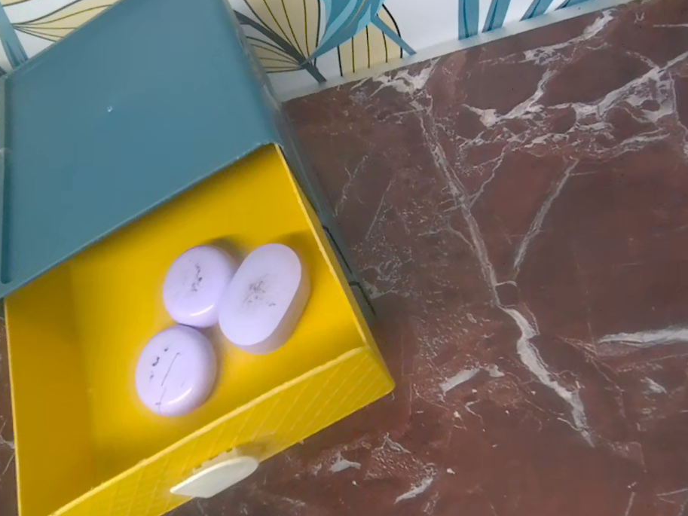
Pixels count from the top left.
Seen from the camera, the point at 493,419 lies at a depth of 38 cm.
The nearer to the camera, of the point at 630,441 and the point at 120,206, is the point at 120,206.
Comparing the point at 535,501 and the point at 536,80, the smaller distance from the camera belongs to the point at 535,501.
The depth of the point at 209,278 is 30 cm.
